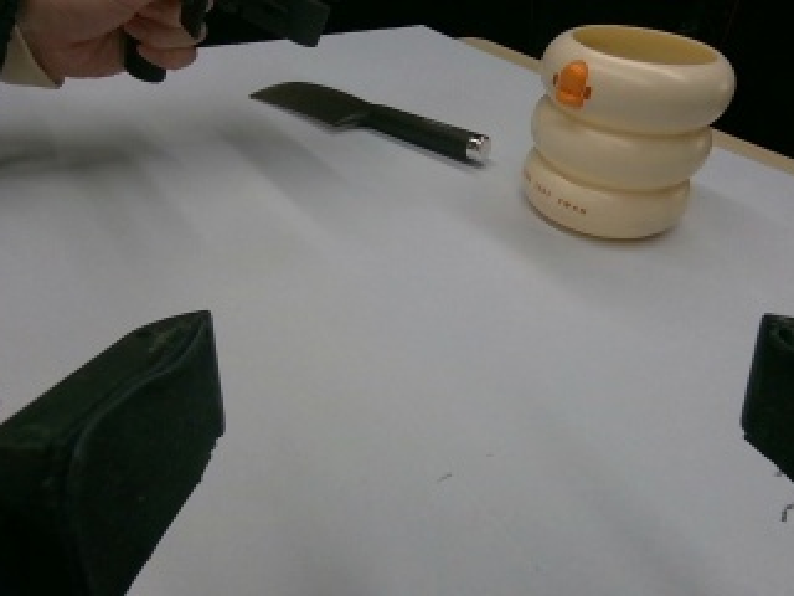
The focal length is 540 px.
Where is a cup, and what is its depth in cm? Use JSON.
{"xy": [638, 83], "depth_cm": 25.8}
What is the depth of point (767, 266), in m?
0.309
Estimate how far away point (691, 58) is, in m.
0.298
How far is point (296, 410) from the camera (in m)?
0.208
